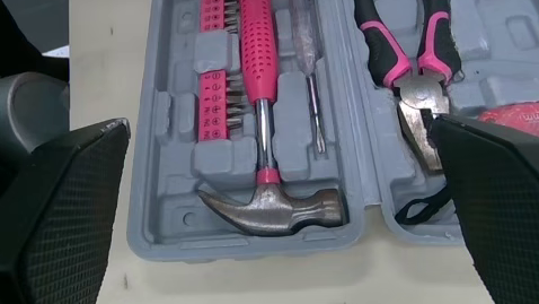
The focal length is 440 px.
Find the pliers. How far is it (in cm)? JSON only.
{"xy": [421, 92], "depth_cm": 24.4}
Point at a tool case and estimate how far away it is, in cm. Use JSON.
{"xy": [523, 44], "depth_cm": 26.1}
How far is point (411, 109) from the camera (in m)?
0.242
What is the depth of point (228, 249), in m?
0.225
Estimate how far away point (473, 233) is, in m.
0.085
